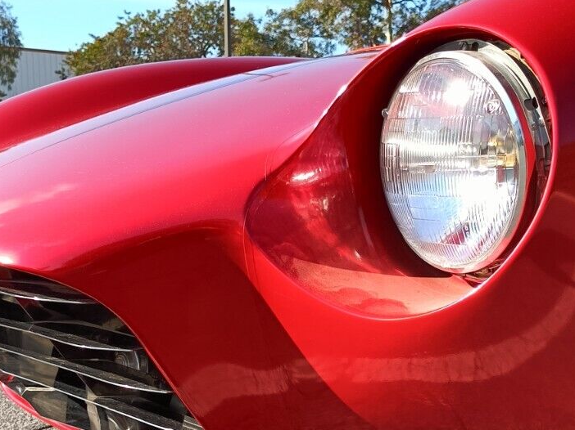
the headlight lens @ x=458, y=155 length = 184mm.
measured depth of the headlight lens @ x=458, y=155 = 1161mm.
